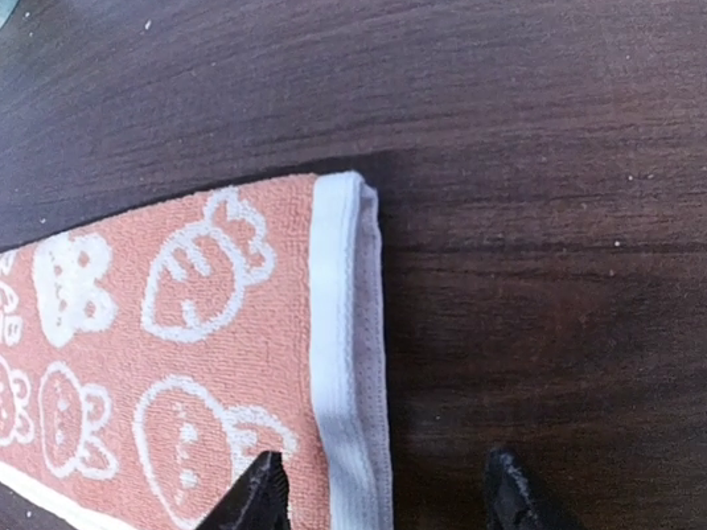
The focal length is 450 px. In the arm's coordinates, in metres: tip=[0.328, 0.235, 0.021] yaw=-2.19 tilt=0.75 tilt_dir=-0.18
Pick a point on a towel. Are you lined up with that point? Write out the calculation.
Towel: pixel (139, 350)
Where the gripper would land if it went straight down: (395, 466)
Error right in the image ≈ -0.089 m
Error up in the image ≈ 0.025 m
Image right, in the arm's axes = (cos(yaw), sin(yaw)) = (cos(-2.19), sin(-2.19)) = (-0.580, -0.814)
Image up, in the arm's axes = (-sin(yaw), cos(yaw)) = (0.814, -0.580)
Move = error right · image right + error up · image up = -0.089 · (-0.580, -0.814) + 0.025 · (0.814, -0.580) = (0.072, 0.058) m
Target = tip + move = (0.328, 0.235) + (0.072, 0.058) = (0.400, 0.293) m
Length of the move = √(0.072² + 0.058²) = 0.092 m
Lined up (within 0.02 m)? 0.092 ≥ 0.02, so no
